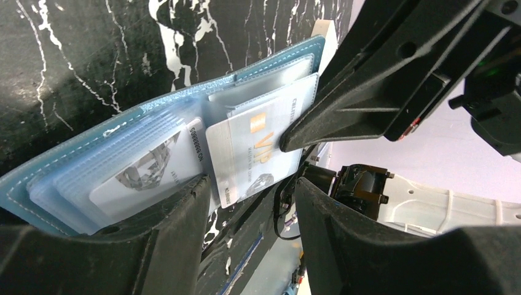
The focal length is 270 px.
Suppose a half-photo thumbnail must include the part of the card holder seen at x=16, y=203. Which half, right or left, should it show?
left
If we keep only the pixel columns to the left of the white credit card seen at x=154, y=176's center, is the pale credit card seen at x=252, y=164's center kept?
no
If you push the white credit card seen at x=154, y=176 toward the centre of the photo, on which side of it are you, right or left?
left
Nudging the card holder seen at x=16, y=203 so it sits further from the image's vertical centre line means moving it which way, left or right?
left
